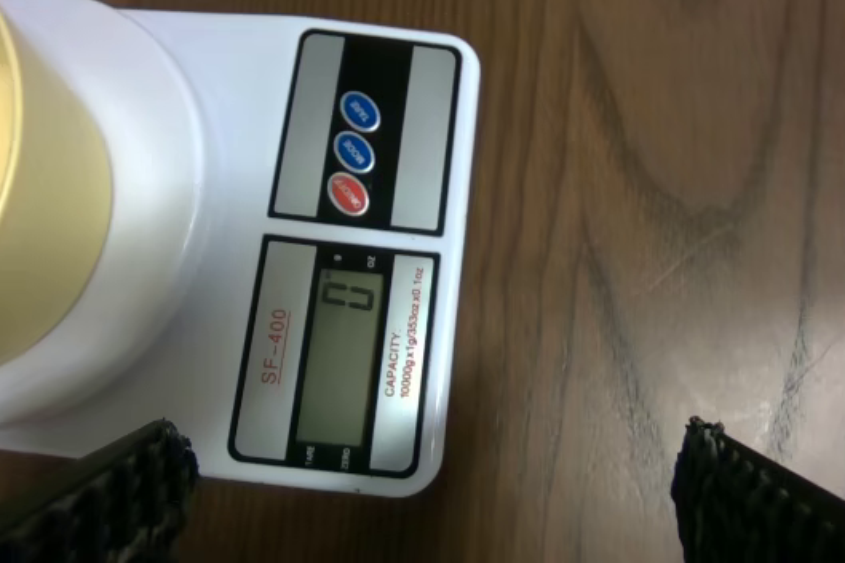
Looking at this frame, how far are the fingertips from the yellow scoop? 4.0 inches
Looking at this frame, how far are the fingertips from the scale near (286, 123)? 4.9 inches
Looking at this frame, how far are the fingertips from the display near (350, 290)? 3.1 inches
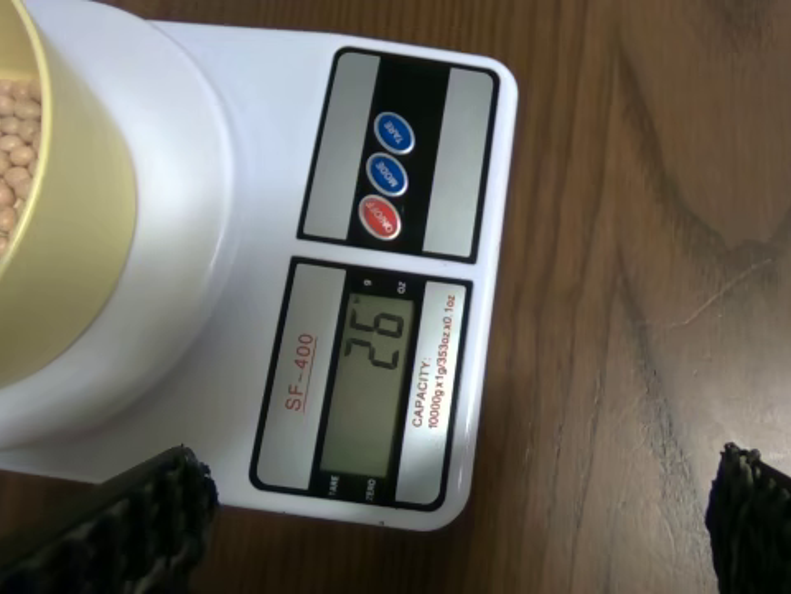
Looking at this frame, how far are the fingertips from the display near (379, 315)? 3.0 inches
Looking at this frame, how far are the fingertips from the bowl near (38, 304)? 3.9 inches
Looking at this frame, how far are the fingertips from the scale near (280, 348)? 3.3 inches
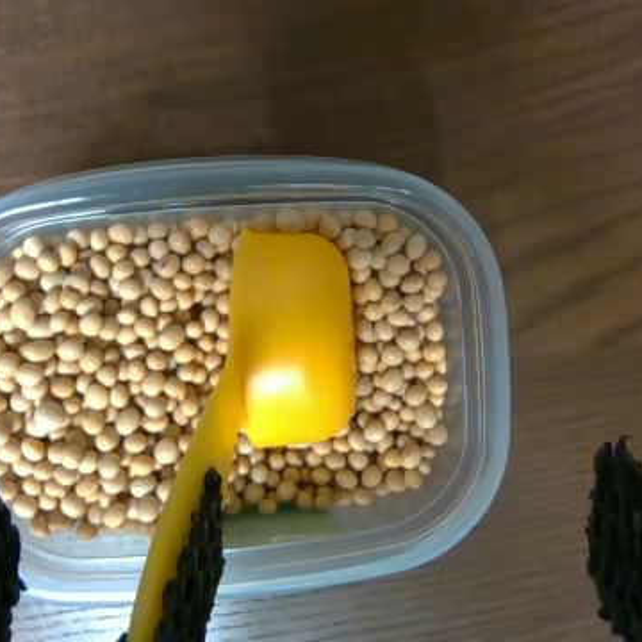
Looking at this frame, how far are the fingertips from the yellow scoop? 2.3 inches
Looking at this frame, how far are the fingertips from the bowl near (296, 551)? 3.1 inches
